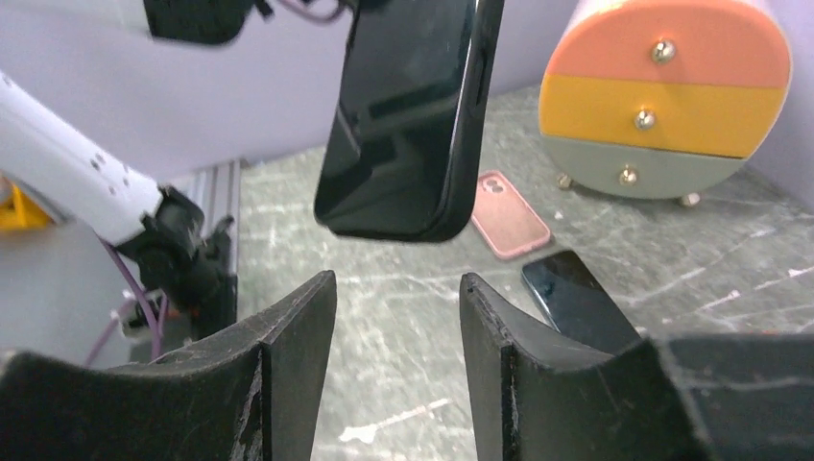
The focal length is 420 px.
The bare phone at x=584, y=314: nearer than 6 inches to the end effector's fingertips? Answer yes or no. No.
